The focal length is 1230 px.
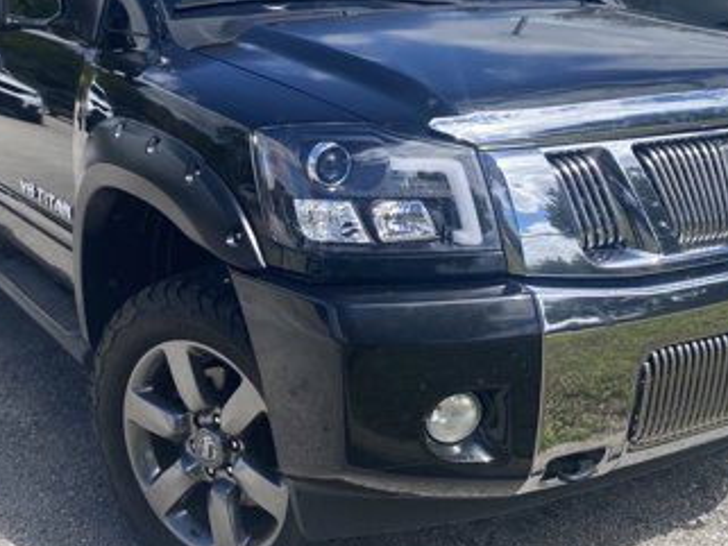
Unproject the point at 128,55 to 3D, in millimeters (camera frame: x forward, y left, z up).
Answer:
(3420, 663, 612)

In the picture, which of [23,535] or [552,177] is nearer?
[552,177]

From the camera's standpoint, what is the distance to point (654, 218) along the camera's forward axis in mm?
2808

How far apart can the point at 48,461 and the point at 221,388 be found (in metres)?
1.27

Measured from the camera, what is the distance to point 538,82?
2829 millimetres

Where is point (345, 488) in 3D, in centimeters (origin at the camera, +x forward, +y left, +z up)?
(272, 4, -47)

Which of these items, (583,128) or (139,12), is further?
(139,12)

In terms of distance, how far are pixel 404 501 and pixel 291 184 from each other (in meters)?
0.75

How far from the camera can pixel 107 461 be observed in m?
3.46

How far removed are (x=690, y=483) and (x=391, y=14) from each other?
176cm

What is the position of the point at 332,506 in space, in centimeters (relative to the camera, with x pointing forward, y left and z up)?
(276, 7, -52)

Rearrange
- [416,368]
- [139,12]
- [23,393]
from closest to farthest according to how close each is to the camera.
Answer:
[416,368], [139,12], [23,393]

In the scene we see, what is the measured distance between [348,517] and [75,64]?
172 cm

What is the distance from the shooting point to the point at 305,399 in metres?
2.67

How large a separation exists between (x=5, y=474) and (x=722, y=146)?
2490mm

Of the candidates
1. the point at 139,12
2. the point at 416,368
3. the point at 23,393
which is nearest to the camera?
the point at 416,368

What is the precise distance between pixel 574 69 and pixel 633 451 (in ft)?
3.00

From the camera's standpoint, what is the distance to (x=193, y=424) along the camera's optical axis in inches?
125

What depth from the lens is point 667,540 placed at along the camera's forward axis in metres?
3.58

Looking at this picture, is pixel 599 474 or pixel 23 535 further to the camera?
pixel 23 535

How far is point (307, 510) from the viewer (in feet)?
9.13

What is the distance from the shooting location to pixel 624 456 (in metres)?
2.83

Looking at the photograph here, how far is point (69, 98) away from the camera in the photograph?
147 inches
